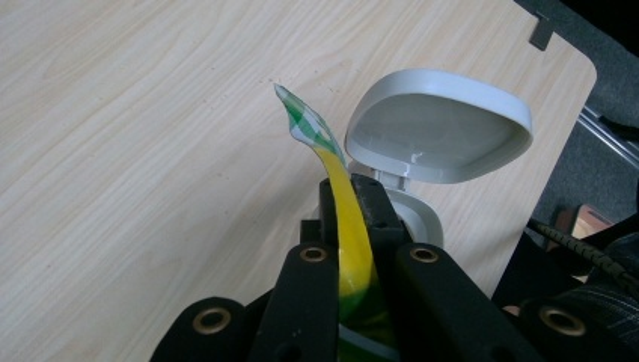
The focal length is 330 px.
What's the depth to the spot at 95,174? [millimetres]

257

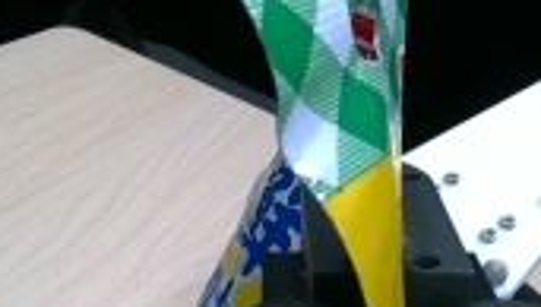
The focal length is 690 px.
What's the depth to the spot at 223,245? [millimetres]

520

